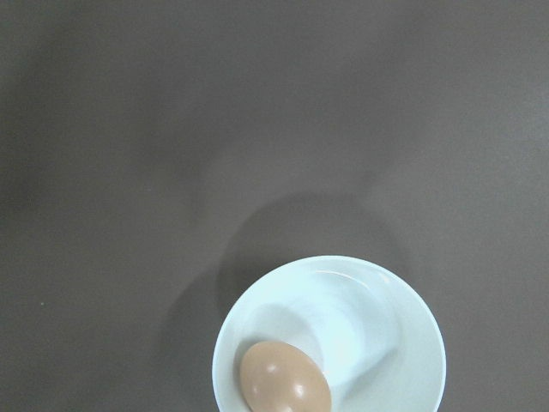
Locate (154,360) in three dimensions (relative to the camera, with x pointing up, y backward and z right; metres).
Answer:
(-0.095, -0.250, -0.075)

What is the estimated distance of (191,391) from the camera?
25.0 centimetres

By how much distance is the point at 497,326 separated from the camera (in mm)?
247

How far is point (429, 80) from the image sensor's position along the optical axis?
0.782 feet

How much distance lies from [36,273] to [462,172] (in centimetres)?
26.9

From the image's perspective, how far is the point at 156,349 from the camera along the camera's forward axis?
24.9 centimetres

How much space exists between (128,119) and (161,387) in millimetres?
167

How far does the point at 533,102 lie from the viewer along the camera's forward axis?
24.0 centimetres

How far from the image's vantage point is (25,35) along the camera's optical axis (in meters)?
0.24

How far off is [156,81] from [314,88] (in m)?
0.10

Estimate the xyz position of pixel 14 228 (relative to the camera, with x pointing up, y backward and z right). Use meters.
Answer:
(-0.013, -0.245, -0.161)

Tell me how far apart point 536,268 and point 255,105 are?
0.658 feet

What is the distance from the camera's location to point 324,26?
0.776ft

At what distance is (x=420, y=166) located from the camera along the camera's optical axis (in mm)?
242

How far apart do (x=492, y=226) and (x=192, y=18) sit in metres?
0.22

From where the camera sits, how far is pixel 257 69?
0.782ft

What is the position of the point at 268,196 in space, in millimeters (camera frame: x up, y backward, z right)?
(7, -243, -4)

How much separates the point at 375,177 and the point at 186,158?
0.378 feet
